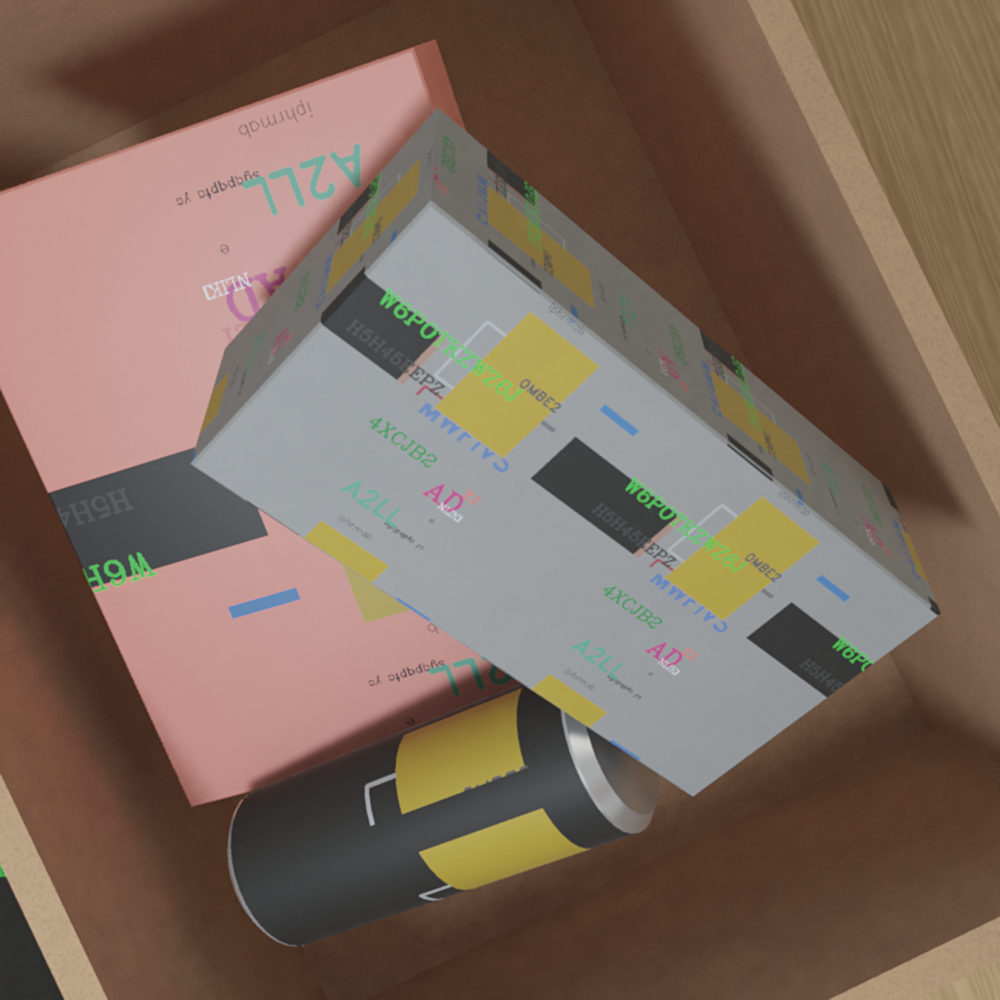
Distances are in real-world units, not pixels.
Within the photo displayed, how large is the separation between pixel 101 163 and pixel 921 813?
34.9 centimetres

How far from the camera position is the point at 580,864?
612 millimetres

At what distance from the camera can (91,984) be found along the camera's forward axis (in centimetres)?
39.6

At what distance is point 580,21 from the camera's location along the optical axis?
2.029 ft

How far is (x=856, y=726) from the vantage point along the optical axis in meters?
0.61

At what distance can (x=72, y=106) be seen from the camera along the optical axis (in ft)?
1.87

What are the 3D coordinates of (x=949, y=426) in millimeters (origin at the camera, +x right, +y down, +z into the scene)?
(126, -21, 403)

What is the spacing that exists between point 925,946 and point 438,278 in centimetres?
23.1

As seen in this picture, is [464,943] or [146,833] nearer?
[146,833]

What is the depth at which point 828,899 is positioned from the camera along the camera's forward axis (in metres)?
0.47

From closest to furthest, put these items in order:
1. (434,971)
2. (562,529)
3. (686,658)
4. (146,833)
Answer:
(562,529)
(686,658)
(146,833)
(434,971)

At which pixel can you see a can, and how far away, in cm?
[431, 816], 42.4 cm

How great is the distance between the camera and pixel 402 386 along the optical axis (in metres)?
0.34

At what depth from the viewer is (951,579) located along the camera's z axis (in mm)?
472

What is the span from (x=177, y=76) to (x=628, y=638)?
0.34 metres

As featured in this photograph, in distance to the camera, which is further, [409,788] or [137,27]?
[137,27]

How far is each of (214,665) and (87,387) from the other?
0.10 m

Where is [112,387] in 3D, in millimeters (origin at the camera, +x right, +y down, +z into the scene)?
(-118, -34, 439)
